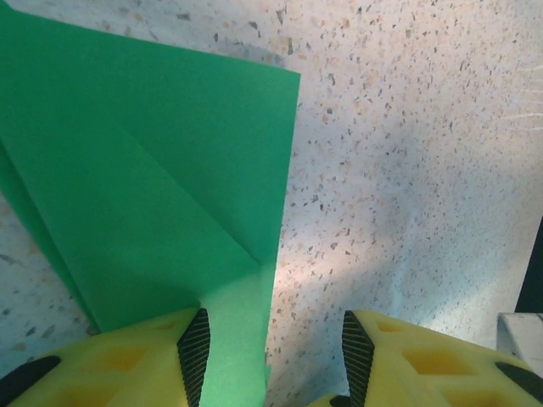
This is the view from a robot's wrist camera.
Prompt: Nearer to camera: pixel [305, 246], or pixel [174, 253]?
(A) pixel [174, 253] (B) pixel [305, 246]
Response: (A) pixel [174, 253]

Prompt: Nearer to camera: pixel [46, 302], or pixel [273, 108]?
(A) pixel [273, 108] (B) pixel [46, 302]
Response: (B) pixel [46, 302]

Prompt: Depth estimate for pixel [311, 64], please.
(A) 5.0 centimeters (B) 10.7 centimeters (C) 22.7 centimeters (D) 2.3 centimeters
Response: (B) 10.7 centimeters

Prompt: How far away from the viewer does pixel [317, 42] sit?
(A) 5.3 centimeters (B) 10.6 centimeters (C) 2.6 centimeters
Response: (B) 10.6 centimeters

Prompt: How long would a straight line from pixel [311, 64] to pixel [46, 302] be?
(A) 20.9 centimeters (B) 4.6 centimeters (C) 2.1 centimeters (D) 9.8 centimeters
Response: (D) 9.8 centimeters

